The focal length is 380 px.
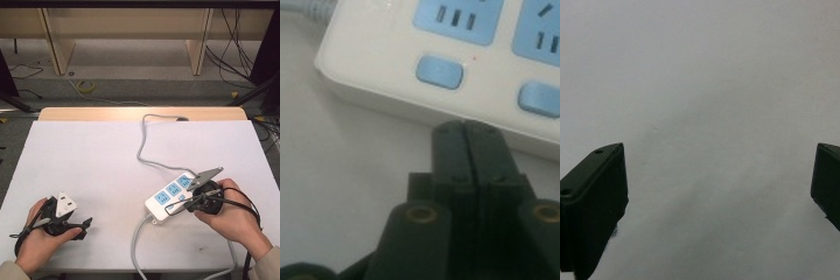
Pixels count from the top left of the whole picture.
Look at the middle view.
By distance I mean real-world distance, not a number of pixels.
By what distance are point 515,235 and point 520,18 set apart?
0.111 meters

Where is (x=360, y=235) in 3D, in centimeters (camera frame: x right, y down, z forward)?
(-2.6, 4.1, 16.9)

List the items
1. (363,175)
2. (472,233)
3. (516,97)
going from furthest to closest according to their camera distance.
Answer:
1. (363,175)
2. (516,97)
3. (472,233)

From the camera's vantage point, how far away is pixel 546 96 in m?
0.148

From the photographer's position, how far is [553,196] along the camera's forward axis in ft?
0.563

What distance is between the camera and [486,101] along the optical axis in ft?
0.493

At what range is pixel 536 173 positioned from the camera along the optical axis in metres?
0.173

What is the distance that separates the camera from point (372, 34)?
15.6cm

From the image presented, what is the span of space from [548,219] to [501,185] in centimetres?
1.3

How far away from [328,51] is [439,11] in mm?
49

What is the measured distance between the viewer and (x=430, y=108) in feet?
0.493

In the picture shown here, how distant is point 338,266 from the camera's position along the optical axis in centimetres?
16.6

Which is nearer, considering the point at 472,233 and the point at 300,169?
the point at 472,233

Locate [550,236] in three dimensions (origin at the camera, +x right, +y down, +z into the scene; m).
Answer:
(0.022, 0.016, 0.065)

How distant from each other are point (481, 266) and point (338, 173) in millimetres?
106

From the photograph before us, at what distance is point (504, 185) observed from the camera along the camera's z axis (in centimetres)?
8.0

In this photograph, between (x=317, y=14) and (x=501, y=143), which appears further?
(x=317, y=14)

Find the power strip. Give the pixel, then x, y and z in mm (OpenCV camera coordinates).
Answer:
[523,64], at (42, -31, 153)
